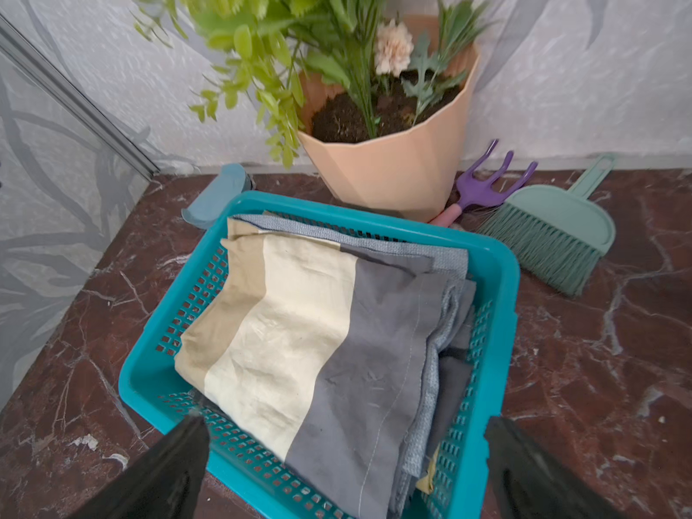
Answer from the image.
How far off is the spot at (45, 264) from the spot at (505, 138)? Report lengths in mm. 860
Am I right that the spot at (45, 264) is closer to the camera than the spot at (505, 138), or not? (Y/N) N.
i need the depth for the spot at (245, 254)
Report lengths in mm. 351
Checking: how far is the spot at (126, 389) from my camera right now? Report lengths in mm. 304
Estimate the camera's range to the spot at (301, 98). Report lengths in mm. 257
depth from camera for the spot at (233, 24)
Report lengths in mm. 200
